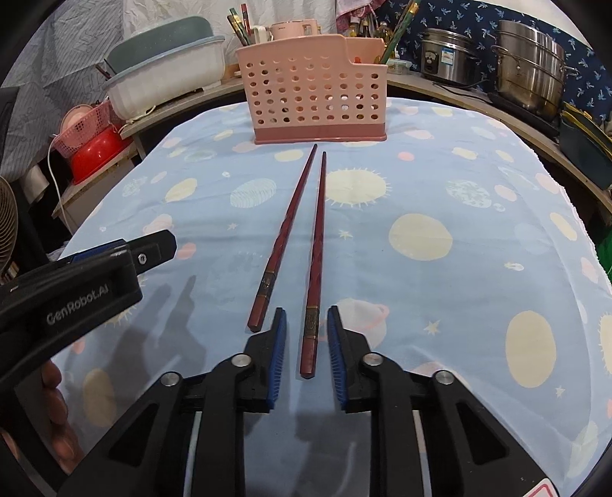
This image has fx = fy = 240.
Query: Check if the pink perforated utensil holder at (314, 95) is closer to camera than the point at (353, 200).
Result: nope
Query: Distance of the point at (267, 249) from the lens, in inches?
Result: 6.8 in
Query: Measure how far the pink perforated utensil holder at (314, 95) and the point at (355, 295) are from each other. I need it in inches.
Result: 9.8 in
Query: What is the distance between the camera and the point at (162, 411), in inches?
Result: 1.9 in
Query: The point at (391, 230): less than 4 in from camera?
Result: nope
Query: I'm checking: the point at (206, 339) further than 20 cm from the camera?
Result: nope
